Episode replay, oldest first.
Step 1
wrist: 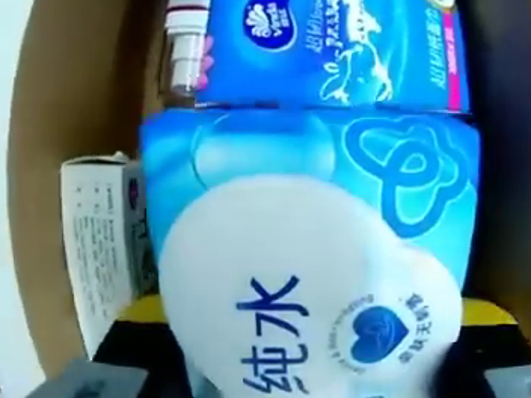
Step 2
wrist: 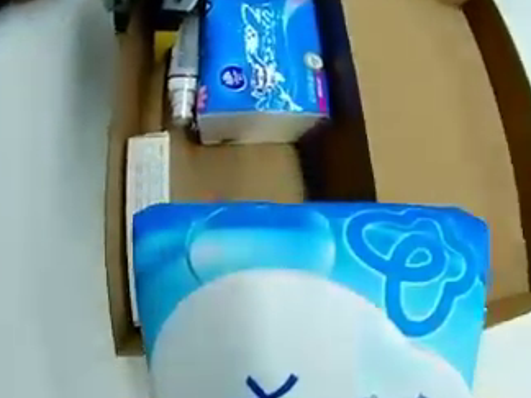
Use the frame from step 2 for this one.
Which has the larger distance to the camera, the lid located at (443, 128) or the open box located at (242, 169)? The open box is further.
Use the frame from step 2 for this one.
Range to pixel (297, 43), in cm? 25.6 cm.
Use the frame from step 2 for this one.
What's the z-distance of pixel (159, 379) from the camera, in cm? 6.2 cm, roughly.
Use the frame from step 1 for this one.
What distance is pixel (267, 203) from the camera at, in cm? Close to 6.4 cm.
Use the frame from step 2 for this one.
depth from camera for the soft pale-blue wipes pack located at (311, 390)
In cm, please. Depth: 5.8 cm.
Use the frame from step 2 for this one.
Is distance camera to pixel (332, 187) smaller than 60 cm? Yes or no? yes
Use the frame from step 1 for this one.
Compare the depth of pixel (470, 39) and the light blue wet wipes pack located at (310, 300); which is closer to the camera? That would be the light blue wet wipes pack located at (310, 300).
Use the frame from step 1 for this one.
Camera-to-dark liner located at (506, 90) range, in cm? The dark liner located at (506, 90) sits about 7.6 cm away.
